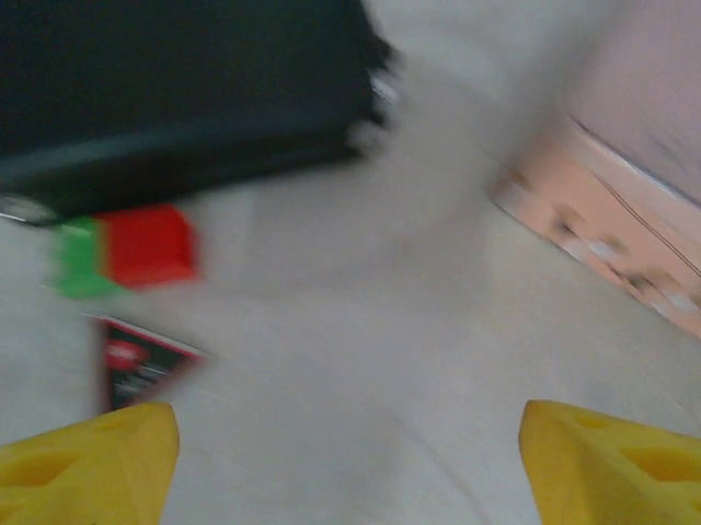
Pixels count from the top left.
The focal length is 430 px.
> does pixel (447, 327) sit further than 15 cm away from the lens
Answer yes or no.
yes
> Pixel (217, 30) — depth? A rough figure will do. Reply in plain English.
Pixel (217, 30) sits about 21 cm away.
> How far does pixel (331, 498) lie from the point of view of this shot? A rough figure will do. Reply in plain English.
Roughly 22 cm from the viewpoint.
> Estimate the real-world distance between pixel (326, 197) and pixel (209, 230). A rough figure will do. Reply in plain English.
About 7 cm.
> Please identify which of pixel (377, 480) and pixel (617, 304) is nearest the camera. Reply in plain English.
Pixel (377, 480), it seems.
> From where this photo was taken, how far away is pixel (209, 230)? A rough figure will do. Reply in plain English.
25 cm.
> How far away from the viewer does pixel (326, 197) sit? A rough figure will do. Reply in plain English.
Approximately 26 cm.
